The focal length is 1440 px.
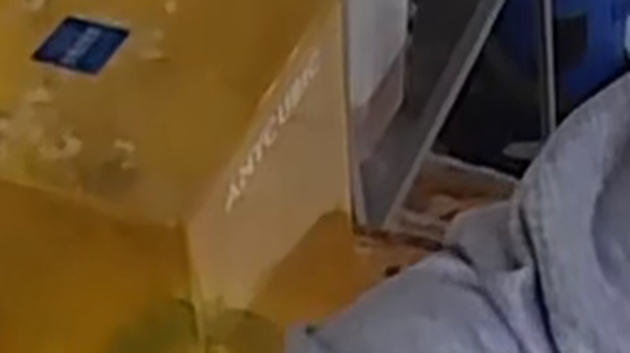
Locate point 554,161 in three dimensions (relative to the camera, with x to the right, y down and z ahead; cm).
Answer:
(6.5, -0.4, 38.9)

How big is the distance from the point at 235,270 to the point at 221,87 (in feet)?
1.099

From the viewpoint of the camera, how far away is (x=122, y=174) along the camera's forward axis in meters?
0.674

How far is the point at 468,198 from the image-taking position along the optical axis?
70.77 inches

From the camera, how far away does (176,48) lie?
29.00 inches

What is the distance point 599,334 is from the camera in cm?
36.4

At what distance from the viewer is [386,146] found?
51.75 inches

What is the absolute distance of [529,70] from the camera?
5.845ft

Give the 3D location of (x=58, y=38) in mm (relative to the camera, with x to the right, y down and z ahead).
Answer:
(-131, -71, 734)

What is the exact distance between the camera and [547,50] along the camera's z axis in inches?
69.27

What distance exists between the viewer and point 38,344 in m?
0.847

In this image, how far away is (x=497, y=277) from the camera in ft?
1.250

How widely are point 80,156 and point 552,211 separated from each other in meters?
0.349

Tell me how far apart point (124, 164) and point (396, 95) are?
62.9cm

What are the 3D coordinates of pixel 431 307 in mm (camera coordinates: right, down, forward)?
(31, 35, 388)
